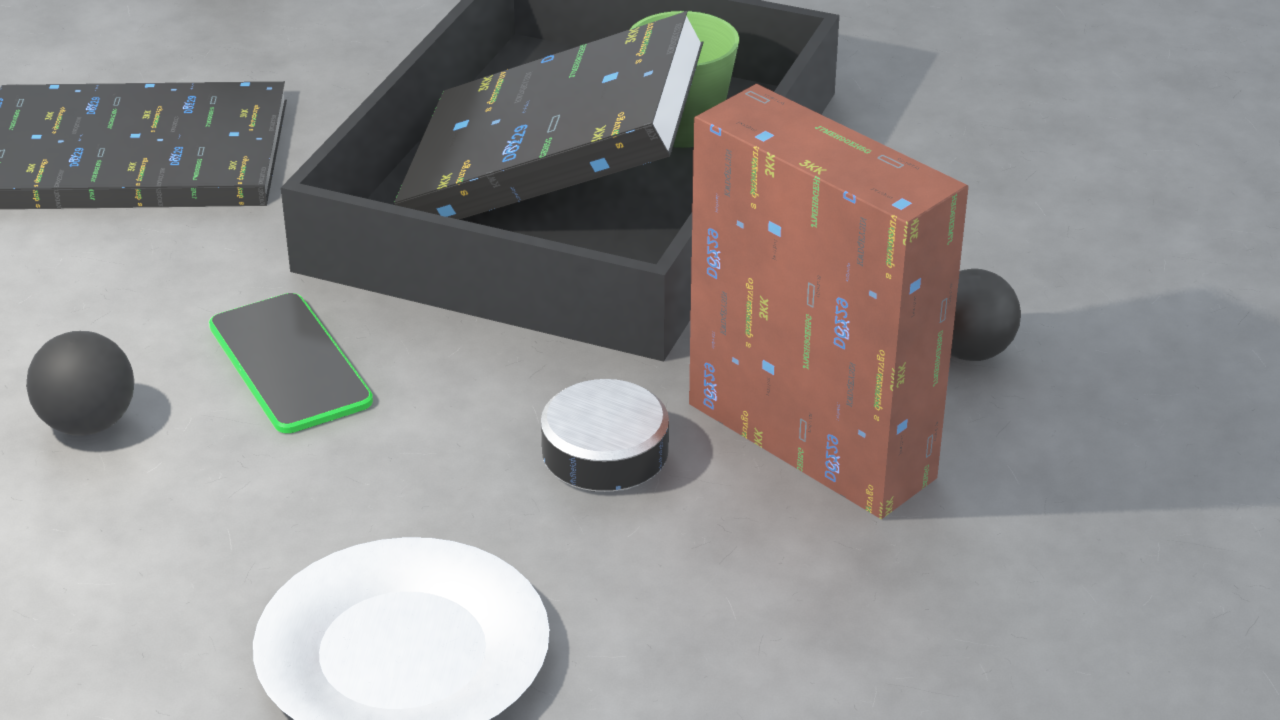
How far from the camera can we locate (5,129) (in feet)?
5.915

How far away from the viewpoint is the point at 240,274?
1674mm

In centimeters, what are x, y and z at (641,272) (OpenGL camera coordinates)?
(0.1, 6.1, -155.0)

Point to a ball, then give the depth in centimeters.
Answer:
[80,383], 147.6 centimeters

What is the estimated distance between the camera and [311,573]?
1393 mm

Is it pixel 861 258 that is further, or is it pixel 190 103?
pixel 190 103

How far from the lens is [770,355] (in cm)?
146.1

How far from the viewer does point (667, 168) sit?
1.787 metres

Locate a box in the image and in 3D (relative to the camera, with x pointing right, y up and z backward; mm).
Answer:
[823, 295], at (114, 40, -1396)

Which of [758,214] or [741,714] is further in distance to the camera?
[758,214]

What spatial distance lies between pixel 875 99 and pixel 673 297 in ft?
1.280

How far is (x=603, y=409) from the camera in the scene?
4.887 ft

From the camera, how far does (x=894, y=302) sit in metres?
1.352

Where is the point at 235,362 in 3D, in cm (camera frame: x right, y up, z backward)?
(-28.5, -0.2, -157.6)

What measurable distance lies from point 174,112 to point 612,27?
0.377 m

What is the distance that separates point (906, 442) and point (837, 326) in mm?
93

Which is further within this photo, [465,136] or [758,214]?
[465,136]

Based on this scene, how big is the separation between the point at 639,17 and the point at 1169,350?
0.562 m

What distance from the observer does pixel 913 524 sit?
4.761 ft
